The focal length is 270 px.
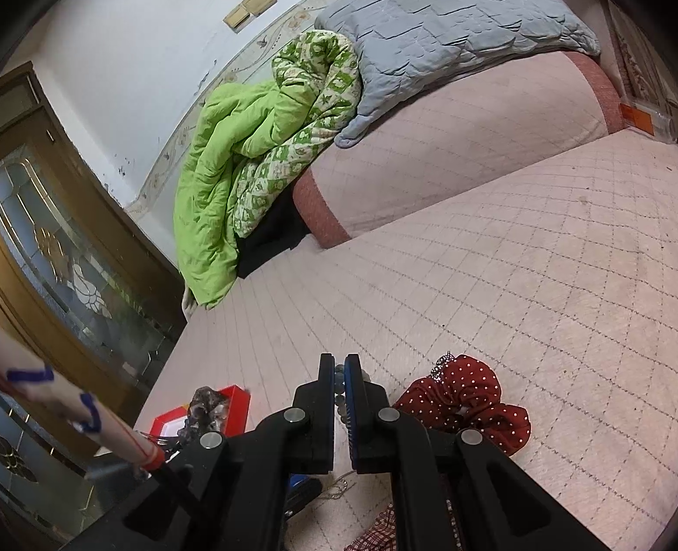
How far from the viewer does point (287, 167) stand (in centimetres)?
52.4

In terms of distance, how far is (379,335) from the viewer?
281 mm

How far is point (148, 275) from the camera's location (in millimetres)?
999

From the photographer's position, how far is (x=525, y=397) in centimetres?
14.1

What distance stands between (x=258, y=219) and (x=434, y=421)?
592 millimetres

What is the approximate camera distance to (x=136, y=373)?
0.811 m

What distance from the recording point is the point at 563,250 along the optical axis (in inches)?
7.92

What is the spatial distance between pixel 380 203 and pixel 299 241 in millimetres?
251

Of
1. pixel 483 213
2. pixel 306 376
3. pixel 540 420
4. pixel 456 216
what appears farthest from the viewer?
pixel 456 216

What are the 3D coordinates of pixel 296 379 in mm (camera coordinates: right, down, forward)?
(-51, 125, 303)

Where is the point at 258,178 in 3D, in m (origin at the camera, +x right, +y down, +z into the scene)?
(-0.184, -0.224, 0.568)

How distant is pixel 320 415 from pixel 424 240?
0.329 meters

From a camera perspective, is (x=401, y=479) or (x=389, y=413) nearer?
(x=401, y=479)

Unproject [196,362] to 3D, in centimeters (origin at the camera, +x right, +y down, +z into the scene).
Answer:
(-32.4, 19.4, 52.1)

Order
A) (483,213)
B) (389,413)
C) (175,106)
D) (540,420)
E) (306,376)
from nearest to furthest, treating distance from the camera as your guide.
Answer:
(389,413) < (540,420) < (306,376) < (483,213) < (175,106)

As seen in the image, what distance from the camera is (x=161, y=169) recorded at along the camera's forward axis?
868 millimetres

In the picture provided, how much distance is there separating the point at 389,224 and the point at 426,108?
23.2cm

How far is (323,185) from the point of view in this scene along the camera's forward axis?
517 millimetres

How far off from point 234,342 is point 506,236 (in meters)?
0.485

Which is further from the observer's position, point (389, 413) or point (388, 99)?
point (388, 99)

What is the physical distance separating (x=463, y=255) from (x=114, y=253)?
4.194 ft

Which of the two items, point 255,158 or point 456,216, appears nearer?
point 456,216

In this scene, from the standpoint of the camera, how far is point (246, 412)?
0.984 ft
